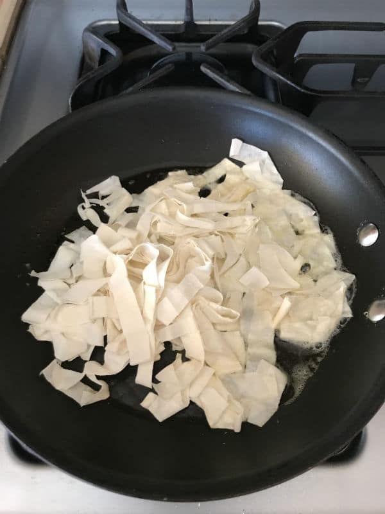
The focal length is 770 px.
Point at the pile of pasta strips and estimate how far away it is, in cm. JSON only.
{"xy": [192, 291], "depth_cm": 53.1}
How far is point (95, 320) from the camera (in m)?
0.530
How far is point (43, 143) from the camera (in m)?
0.552
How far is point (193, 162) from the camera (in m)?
0.606
